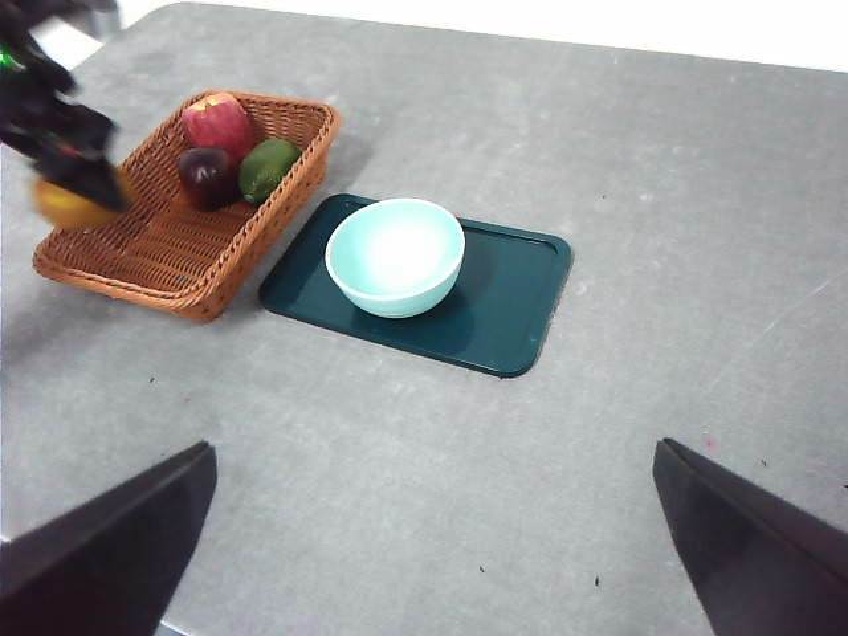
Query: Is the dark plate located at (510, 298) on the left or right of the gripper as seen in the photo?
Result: Right.
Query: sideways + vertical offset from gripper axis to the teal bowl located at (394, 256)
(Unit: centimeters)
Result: 3.8 centimeters left, 7.7 centimeters down.
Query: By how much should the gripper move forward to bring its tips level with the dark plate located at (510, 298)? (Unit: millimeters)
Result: Roughly 400 millimeters.
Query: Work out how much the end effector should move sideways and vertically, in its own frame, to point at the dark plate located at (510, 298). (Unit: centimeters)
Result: 6.8 centimeters right, 10.7 centimeters down.
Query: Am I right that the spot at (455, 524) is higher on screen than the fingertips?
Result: No.
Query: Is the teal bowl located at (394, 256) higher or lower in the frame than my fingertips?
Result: Higher.
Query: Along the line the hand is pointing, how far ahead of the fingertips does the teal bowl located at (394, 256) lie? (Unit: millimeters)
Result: Roughly 434 millimeters.
